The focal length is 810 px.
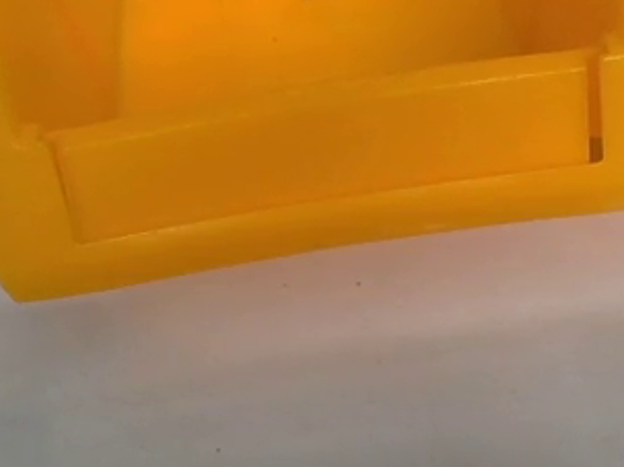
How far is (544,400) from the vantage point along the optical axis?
15.0 centimetres

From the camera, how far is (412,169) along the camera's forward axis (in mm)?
136

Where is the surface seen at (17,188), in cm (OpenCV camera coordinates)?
(-4.8, -0.8, 13.3)

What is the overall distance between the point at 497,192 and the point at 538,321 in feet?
0.114

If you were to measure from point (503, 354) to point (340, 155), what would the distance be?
5.2cm

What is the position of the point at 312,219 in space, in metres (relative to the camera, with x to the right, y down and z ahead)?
(0.000, -0.003, 0.138)

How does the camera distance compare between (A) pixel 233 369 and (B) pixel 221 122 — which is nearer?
(B) pixel 221 122

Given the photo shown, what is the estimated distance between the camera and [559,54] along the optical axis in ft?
0.433

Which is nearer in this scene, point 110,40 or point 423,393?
point 423,393

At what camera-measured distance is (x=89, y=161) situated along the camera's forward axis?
0.441 ft

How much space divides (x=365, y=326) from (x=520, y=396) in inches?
1.25

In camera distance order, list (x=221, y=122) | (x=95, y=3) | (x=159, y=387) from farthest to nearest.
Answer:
(x=95, y=3)
(x=159, y=387)
(x=221, y=122)

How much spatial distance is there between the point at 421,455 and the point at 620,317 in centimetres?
4.7

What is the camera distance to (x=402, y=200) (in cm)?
13.7

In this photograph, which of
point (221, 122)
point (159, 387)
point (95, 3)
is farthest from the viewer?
point (95, 3)

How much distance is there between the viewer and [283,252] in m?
0.141

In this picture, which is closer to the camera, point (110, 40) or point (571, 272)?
point (571, 272)

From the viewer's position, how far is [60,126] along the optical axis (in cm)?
15.1

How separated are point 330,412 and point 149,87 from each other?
0.091 m

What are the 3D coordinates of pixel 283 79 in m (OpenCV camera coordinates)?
(-0.007, -0.037, 0.192)

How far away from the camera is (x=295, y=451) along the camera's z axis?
149mm

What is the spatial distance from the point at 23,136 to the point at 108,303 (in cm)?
4.8

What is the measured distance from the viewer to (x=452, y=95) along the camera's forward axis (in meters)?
0.132
